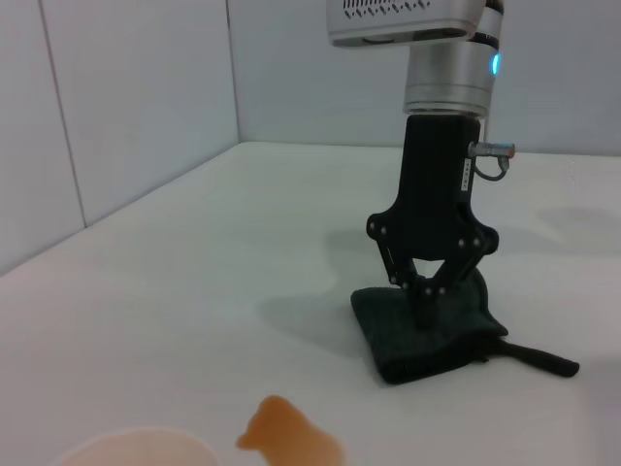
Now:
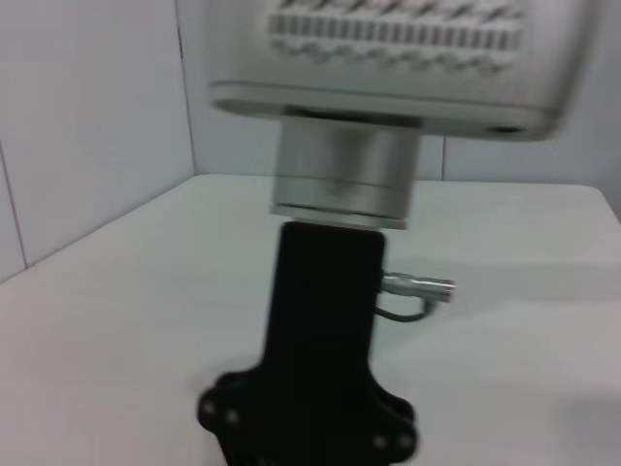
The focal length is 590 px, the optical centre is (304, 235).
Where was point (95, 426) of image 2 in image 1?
[153, 368]
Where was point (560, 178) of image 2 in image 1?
[603, 150]
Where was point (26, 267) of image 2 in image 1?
[85, 226]
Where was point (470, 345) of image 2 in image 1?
[500, 309]
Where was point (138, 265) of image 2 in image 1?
[187, 227]
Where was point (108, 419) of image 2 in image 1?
[164, 363]
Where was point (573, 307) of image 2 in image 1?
[605, 276]
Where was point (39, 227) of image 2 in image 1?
[96, 189]
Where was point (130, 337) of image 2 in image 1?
[182, 292]
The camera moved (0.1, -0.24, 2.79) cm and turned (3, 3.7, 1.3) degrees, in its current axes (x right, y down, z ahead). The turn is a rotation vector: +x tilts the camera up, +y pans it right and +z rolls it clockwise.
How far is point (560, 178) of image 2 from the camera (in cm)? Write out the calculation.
Match in image 1: (603, 150)
Lens distortion: small
Corrected for the turn = (603, 150) rotated by (-3, -3.7, -1.3) degrees = (553, 177)
Disparity in x = 553 − 560 = -7 px, too small to triangulate
Estimated depth ≈ 84.2 cm
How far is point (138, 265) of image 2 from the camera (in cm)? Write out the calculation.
Match in image 1: (187, 227)
Lens distortion: small
Corrected for the turn = (187, 227) rotated by (-3, -3.7, -1.3) degrees = (147, 261)
Disparity in x = 147 − 138 = 9 px, too small to triangulate
Estimated depth ≈ 61.0 cm
